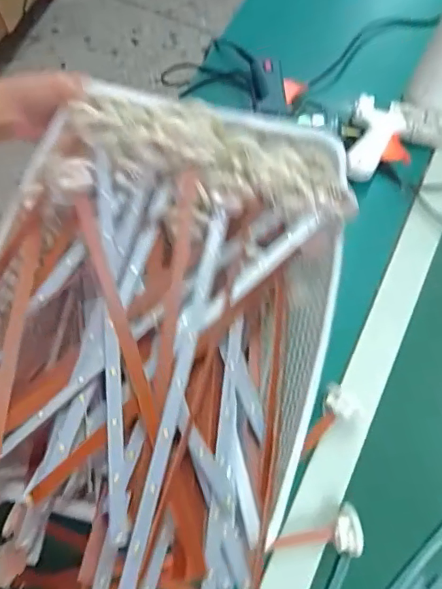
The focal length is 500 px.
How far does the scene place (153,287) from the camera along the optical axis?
377 millimetres

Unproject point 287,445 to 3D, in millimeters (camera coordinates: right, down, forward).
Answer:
(47, 107, 363)

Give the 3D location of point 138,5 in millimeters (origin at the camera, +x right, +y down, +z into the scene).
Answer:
(-279, -967, 1649)

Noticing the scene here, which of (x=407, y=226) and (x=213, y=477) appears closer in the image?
(x=213, y=477)

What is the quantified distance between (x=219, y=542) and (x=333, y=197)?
25.7 cm

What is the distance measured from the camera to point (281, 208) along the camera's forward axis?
0.411 meters

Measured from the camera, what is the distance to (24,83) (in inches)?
16.66

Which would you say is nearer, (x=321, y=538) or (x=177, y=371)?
(x=177, y=371)

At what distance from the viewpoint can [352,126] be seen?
58.9cm

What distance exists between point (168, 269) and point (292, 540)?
25.9 cm

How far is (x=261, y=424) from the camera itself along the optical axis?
0.378 m

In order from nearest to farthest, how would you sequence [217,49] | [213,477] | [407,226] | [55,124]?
[213,477] < [55,124] < [407,226] < [217,49]

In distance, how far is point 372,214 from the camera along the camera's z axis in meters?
0.583

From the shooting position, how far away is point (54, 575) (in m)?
0.415

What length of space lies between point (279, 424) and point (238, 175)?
0.620ft

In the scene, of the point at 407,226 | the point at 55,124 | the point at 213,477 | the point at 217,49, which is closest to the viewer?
the point at 213,477

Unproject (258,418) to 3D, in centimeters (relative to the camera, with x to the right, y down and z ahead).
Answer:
(2.7, 9.2, 37.9)

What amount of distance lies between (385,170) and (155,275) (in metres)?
0.331

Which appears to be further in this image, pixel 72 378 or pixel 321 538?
pixel 321 538

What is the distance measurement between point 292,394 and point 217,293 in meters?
0.096

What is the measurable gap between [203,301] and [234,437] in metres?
0.098

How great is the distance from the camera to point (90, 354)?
13.43 inches

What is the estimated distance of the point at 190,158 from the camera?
38.1 cm
